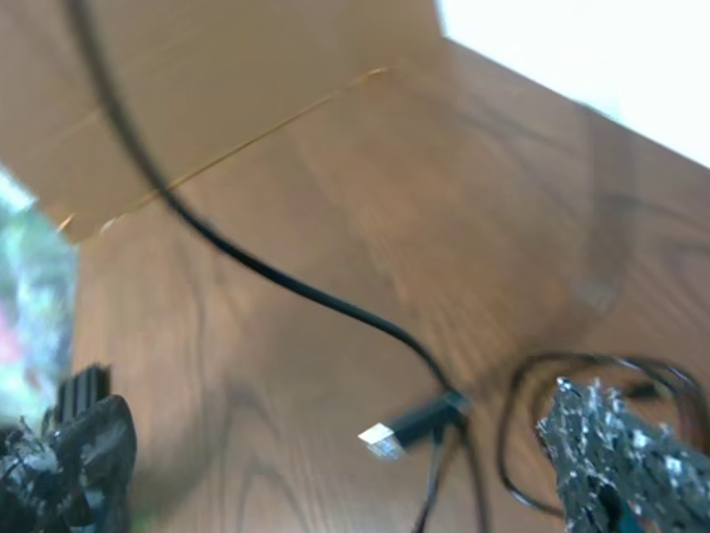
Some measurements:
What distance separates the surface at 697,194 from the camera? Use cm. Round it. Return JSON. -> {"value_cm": 52}
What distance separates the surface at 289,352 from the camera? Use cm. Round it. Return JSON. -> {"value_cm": 56}
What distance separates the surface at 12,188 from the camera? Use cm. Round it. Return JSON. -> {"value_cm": 80}
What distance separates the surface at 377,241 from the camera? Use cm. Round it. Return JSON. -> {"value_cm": 63}
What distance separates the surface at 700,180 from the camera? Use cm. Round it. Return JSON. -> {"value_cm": 53}
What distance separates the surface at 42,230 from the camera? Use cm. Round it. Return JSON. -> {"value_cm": 87}
